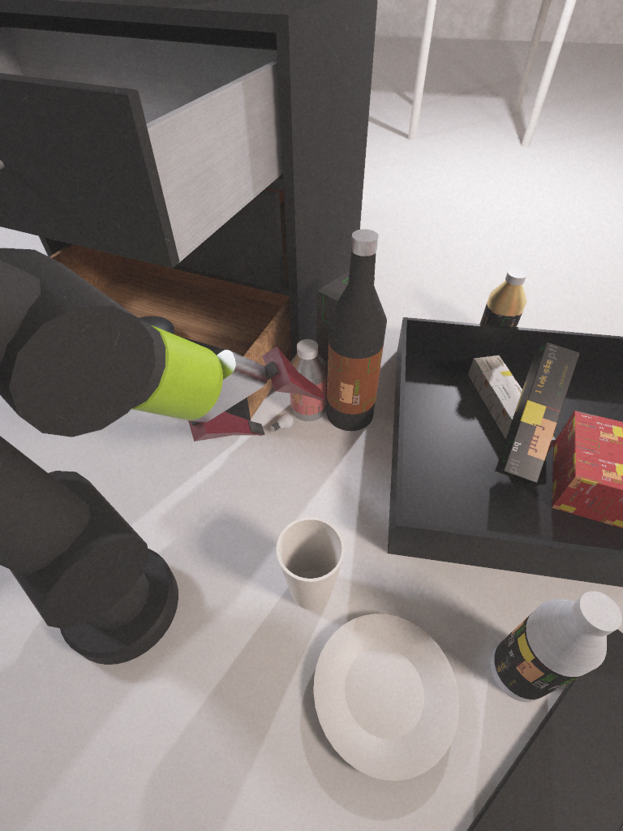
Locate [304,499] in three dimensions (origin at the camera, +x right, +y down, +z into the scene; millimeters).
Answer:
(-10, 117, 634)

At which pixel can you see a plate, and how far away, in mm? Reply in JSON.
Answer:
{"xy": [386, 697], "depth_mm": 472}

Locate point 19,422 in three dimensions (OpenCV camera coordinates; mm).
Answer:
(-468, 11, 731)

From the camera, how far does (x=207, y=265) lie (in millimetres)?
696

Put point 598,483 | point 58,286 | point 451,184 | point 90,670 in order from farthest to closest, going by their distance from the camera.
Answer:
point 451,184 > point 598,483 > point 90,670 > point 58,286

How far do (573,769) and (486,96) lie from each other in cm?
231.2

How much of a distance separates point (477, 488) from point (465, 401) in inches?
6.65

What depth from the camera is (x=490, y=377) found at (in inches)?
28.84

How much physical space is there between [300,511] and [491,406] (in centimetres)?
35.2

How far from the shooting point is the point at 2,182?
434mm

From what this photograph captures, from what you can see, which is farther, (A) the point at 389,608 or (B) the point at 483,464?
(B) the point at 483,464

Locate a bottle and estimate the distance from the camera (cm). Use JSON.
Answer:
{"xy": [555, 645], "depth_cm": 37.7}

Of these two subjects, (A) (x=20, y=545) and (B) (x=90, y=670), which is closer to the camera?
(A) (x=20, y=545)

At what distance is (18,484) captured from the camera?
0.310 m

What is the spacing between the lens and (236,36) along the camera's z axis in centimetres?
74.0

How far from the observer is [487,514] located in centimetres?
61.3

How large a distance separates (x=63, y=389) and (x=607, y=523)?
651mm

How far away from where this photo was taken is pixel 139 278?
0.976 meters

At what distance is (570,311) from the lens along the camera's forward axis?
0.920m
